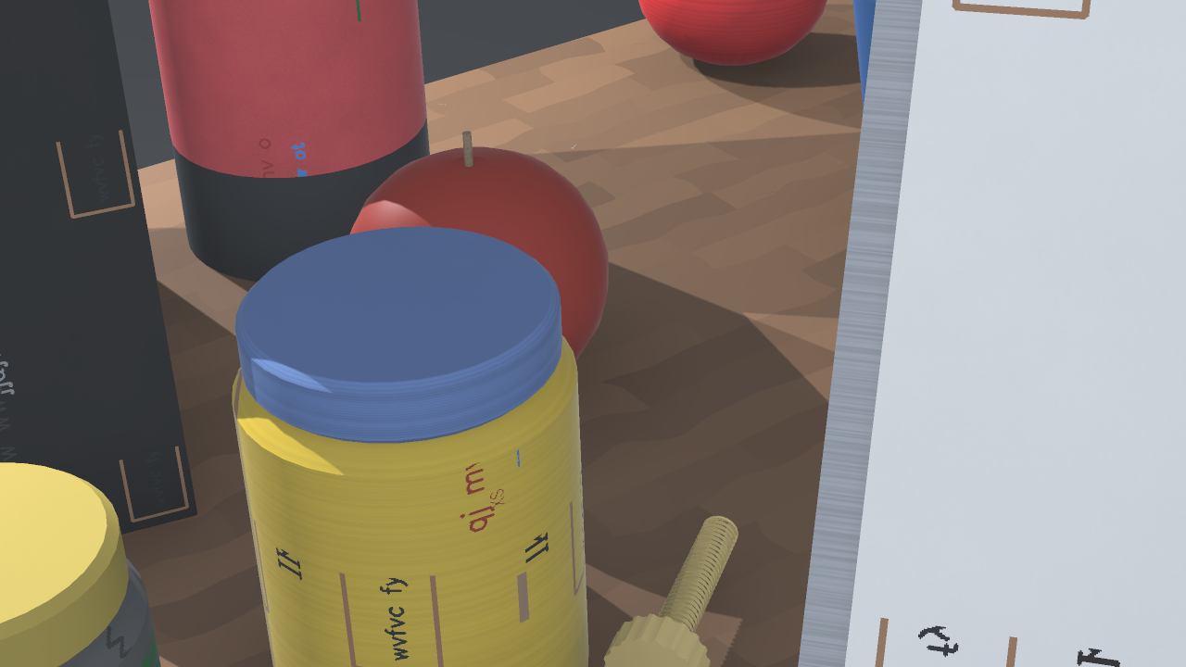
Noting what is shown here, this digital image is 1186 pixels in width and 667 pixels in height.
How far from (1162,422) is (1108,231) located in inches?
1.47

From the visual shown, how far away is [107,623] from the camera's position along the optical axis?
349 millimetres

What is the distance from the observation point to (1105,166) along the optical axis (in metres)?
0.354

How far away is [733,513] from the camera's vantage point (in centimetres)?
51.6

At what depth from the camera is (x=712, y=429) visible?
0.551 meters

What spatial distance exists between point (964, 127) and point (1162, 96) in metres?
0.037

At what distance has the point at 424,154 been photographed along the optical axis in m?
0.647

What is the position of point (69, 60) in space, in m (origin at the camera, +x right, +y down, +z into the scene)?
(-0.125, -0.065, 0.446)

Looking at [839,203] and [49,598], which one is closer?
[49,598]

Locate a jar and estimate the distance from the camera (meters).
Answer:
(413, 455), 0.384 meters

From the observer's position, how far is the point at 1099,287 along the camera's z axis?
35.4 centimetres

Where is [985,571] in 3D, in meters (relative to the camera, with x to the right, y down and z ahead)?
(0.075, 0.045, 0.356)

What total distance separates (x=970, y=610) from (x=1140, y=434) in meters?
0.046

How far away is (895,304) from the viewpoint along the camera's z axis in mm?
362

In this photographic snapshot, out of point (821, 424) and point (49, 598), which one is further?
point (821, 424)

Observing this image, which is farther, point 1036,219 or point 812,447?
point 812,447

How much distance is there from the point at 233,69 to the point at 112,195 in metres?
0.136

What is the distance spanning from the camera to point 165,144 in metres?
2.251
